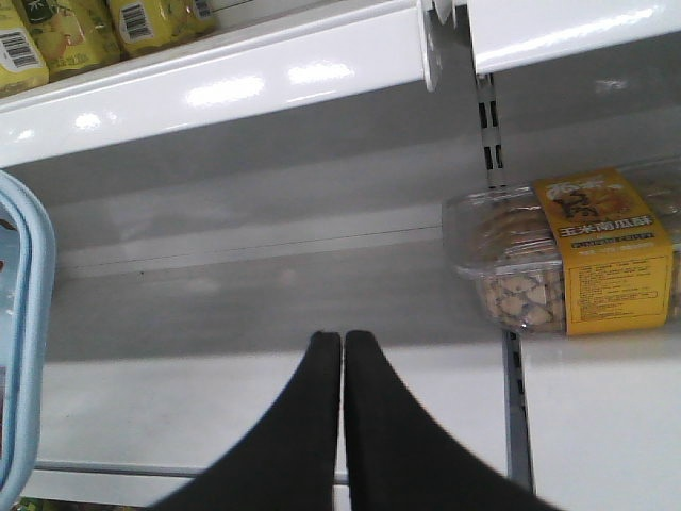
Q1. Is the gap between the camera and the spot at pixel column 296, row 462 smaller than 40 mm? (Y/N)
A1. N

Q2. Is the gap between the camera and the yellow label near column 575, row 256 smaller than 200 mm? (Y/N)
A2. N

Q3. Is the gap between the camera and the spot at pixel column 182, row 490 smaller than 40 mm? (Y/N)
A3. N

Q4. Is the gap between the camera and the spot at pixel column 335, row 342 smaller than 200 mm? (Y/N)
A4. Y

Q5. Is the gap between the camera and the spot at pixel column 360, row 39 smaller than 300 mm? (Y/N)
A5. Y

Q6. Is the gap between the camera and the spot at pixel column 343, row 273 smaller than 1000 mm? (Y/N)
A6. Y

